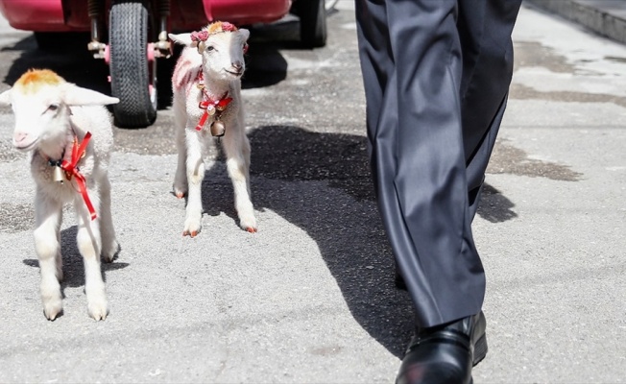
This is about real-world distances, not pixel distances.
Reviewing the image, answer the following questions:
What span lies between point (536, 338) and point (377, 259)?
87cm

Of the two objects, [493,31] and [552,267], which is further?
[552,267]

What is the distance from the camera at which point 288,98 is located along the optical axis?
21.9 feet

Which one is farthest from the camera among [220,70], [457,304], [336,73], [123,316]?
[336,73]

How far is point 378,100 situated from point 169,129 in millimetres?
3108

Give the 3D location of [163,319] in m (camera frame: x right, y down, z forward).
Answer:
(-0.52, 0.45, 3.28)

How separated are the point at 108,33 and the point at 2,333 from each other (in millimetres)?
3363

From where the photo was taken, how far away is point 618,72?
770 centimetres

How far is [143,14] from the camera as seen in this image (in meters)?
5.70

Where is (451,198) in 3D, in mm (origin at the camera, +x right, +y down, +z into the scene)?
(408, 18, 2750)

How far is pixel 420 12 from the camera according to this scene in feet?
9.07

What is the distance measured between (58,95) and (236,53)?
1076 mm

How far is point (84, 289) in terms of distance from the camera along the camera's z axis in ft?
11.5

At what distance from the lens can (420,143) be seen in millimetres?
2764

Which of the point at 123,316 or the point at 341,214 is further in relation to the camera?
the point at 341,214

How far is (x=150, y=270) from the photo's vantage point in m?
3.74

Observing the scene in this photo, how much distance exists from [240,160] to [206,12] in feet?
6.44

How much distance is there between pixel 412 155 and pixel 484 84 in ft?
1.84

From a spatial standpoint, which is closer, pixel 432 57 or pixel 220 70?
pixel 432 57

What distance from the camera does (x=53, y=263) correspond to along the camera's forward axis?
3.30m

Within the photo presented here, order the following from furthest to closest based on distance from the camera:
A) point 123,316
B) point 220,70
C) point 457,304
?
point 220,70 > point 123,316 > point 457,304

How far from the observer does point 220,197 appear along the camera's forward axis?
469 cm

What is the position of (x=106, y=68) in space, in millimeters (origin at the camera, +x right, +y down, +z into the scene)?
(-1664, -992, 7516)
